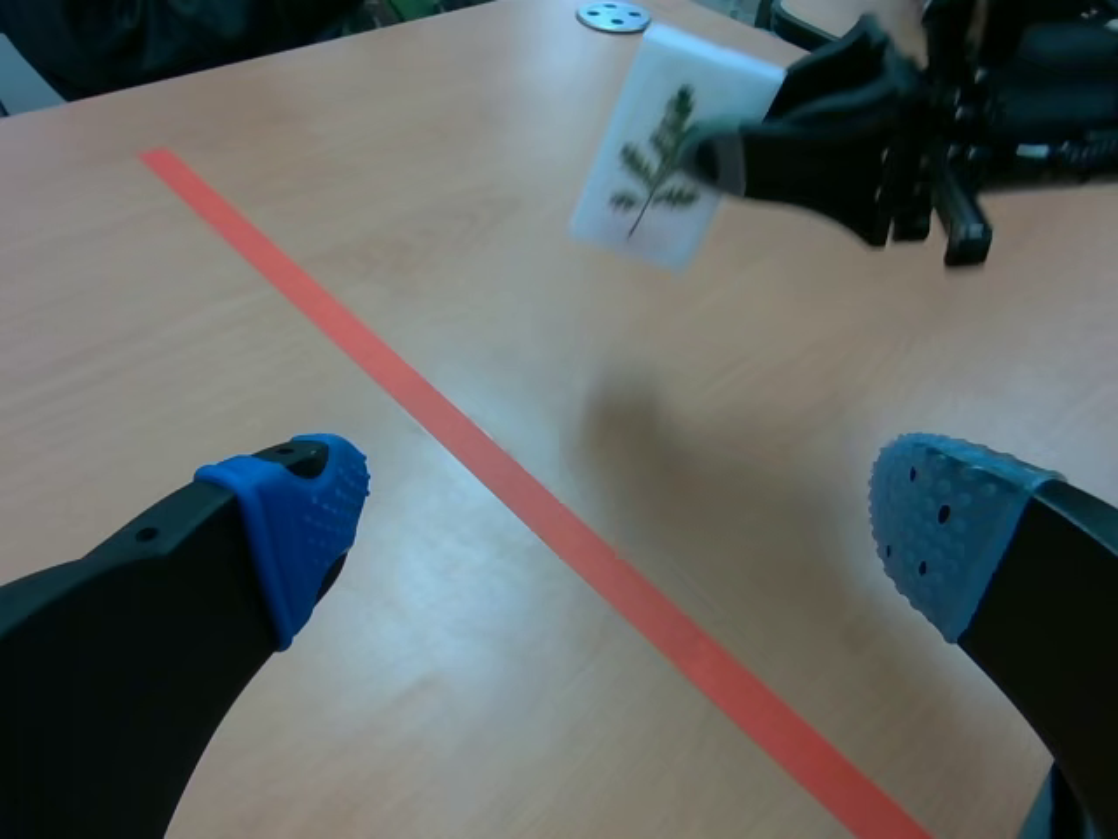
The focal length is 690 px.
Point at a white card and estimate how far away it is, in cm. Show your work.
Pixel: (641, 208)
Endpoints: (636, 256), (717, 46)
Apparent size = √((717 − 636)² + (256 − 46)²) = 225 px
Actual size ≈ 9.2 cm
Distance from the camera = focal length × actual size / apparent size = 690 × 9.2 / 225 = 28.2 cm
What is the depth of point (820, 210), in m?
0.264
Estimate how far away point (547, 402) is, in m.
0.334
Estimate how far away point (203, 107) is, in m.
0.466
